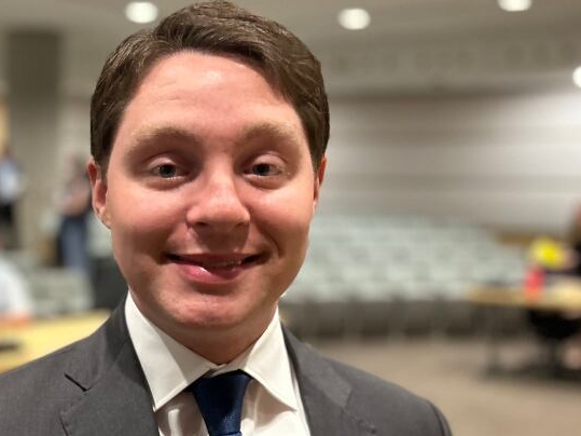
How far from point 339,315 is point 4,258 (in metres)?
3.77

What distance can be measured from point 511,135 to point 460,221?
157 cm

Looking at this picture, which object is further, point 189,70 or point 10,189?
point 10,189

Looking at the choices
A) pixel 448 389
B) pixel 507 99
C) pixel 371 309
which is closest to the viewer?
pixel 448 389

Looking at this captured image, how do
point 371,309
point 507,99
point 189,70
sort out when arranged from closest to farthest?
point 189,70
point 371,309
point 507,99

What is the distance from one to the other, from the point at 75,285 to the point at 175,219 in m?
6.07

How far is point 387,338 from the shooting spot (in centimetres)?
899

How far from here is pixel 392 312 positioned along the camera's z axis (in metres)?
9.01

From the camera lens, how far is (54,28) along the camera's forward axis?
894 centimetres

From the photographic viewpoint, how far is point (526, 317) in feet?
25.3

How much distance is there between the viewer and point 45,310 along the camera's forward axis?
6.11 metres

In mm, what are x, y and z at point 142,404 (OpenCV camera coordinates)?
(-195, 246, 1027)

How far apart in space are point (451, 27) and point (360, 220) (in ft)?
13.9

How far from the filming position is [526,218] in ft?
40.2

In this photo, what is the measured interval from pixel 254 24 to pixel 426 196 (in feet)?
40.8

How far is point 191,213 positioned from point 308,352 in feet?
1.39

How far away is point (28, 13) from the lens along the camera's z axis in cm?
803

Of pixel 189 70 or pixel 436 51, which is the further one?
pixel 436 51

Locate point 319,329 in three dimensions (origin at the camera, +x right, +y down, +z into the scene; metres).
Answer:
(0.32, 1.25, 8.80)

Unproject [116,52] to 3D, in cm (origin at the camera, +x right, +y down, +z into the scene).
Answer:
(-23, -22, 104)

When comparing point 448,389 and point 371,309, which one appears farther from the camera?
point 371,309

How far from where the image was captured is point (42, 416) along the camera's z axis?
101cm

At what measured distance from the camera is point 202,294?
3.14 feet
